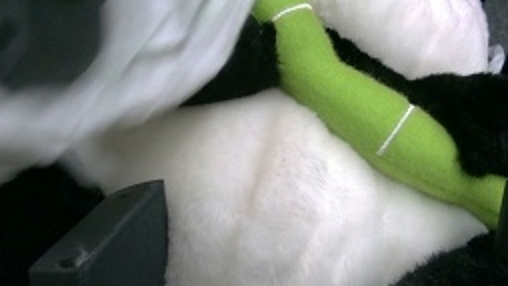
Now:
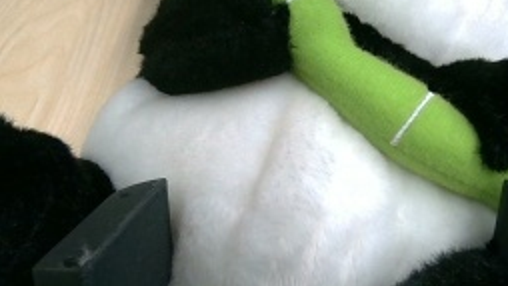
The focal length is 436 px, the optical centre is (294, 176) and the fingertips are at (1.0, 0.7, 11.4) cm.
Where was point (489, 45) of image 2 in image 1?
[457, 60]
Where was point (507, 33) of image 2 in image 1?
[472, 49]
